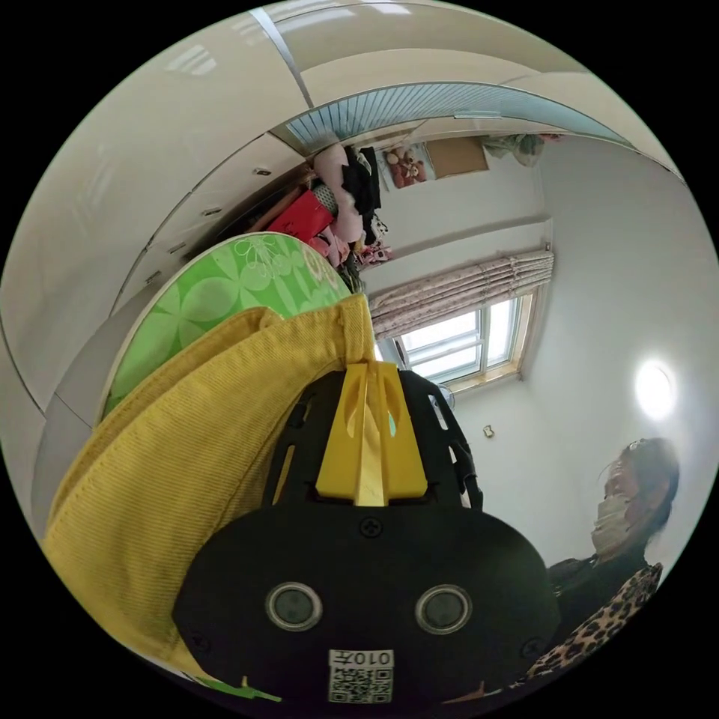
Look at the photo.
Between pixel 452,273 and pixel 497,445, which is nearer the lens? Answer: pixel 452,273
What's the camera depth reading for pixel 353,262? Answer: about 159 cm
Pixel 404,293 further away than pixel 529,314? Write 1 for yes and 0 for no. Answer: 0
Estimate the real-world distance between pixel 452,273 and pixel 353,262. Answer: about 107 cm
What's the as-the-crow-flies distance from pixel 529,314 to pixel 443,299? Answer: about 167 cm
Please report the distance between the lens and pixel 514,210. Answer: about 153 cm
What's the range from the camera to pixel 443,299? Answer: about 202 cm
